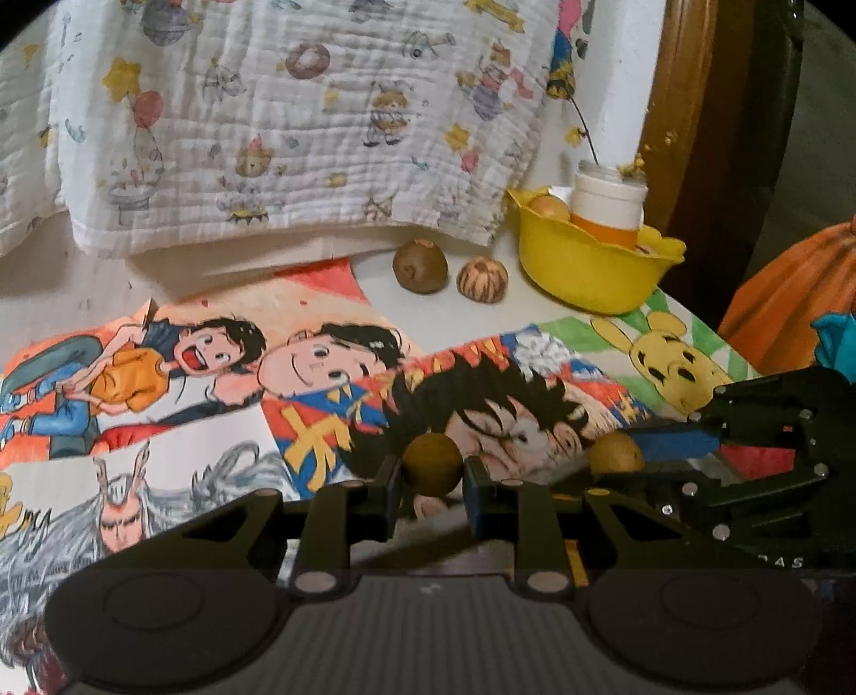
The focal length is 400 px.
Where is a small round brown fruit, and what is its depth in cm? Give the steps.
Position in the image: (433, 464)
Endpoints: (409, 486), (455, 444)
Apparent span = √((455 - 409)² + (486 - 444)²) = 62 px
Physical span ≈ 2.4 cm
Depth = focal length · physical span / apparent span = 400 · 2.4 / 62 = 15.5 cm
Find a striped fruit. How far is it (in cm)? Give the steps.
Position in the image: (481, 279)
Endpoints: (457, 275), (507, 284)
Apparent span = √((507 - 457)² + (284 - 275)²) = 51 px
Physical span ≈ 5.2 cm
Depth = focal length · physical span / apparent span = 400 · 5.2 / 51 = 40.8 cm
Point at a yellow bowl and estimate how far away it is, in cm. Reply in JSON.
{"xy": [588, 267], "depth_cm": 37.0}
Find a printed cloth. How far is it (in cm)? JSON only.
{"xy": [293, 134], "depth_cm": 26.3}
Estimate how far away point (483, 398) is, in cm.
28.8
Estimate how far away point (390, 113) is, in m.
0.297
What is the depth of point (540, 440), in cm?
26.2
